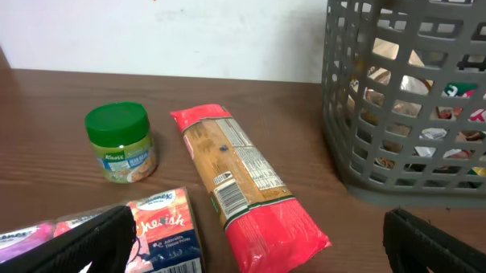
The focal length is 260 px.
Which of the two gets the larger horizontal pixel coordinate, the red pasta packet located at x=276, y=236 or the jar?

the red pasta packet

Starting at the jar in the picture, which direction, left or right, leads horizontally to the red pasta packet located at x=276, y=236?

right

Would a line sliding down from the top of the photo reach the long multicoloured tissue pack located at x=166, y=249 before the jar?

no

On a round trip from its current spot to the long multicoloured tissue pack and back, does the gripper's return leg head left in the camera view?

no

